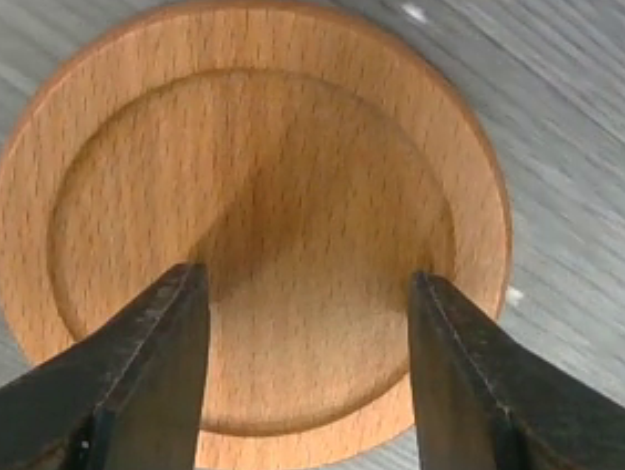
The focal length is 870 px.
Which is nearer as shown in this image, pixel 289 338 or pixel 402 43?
pixel 402 43

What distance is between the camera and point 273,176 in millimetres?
146

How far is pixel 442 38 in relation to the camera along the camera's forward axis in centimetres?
14.1

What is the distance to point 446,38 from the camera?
141 millimetres

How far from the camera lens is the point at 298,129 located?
143mm

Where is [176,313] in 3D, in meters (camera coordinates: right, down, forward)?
(-0.018, 0.011, 0.119)

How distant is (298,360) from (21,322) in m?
0.05

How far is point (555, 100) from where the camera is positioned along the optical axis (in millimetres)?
146

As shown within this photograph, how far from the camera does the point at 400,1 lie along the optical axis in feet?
0.46

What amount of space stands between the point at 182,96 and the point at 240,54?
12 mm

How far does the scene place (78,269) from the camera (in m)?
0.15

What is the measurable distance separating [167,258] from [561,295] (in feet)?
0.24

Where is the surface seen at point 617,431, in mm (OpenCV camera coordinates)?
(28, 18, 81)

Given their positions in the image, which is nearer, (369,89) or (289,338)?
(369,89)

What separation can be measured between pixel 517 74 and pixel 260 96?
43 mm

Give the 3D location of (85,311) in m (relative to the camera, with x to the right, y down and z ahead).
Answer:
(-0.040, 0.013, 0.156)

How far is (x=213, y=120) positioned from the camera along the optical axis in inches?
5.60

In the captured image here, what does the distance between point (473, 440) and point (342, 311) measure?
69mm

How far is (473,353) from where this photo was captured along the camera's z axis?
0.10m

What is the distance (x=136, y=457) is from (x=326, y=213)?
67 millimetres
